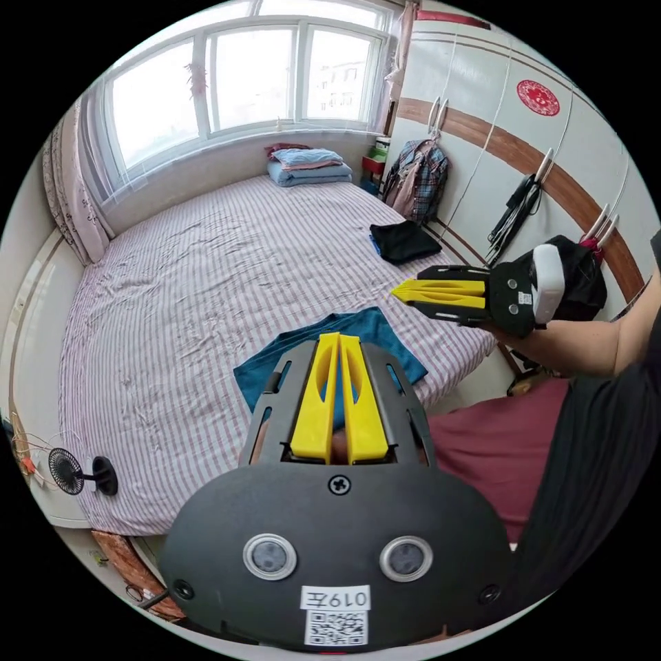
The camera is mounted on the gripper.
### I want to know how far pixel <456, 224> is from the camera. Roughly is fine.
141 cm

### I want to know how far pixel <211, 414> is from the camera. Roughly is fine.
55 cm

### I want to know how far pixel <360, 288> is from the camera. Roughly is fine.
84 cm

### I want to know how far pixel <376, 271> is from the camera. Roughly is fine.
90 cm

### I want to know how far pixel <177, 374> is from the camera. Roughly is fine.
59 cm

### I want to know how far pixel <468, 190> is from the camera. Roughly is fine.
111 cm

